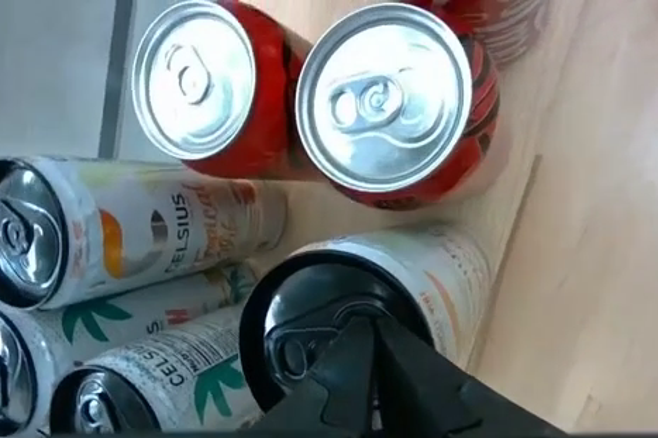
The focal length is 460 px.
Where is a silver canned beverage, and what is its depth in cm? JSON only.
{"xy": [85, 227], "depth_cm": 15.4}
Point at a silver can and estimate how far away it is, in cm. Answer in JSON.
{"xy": [164, 385], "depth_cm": 14.9}
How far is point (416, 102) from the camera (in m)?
0.13
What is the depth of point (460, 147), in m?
0.13
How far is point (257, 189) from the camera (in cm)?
26.2
